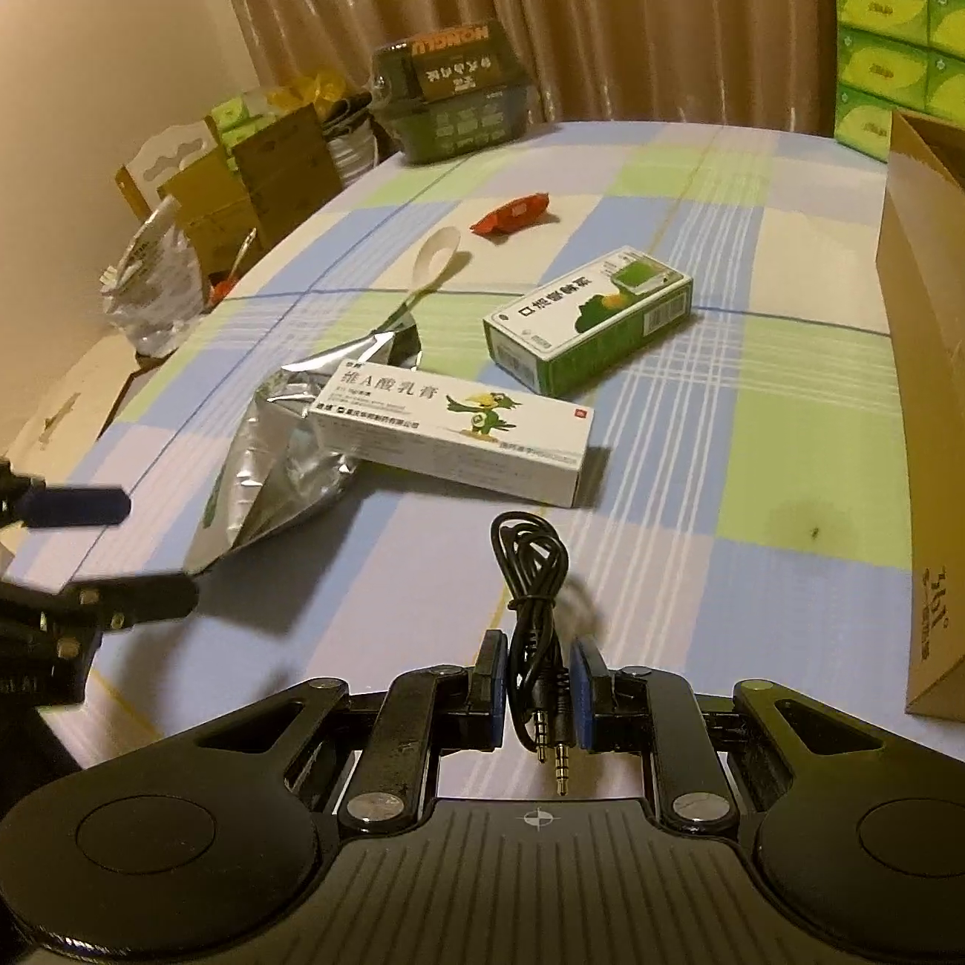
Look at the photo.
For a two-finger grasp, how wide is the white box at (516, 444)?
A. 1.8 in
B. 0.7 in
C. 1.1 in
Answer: A
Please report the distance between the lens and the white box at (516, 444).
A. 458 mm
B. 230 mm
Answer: B
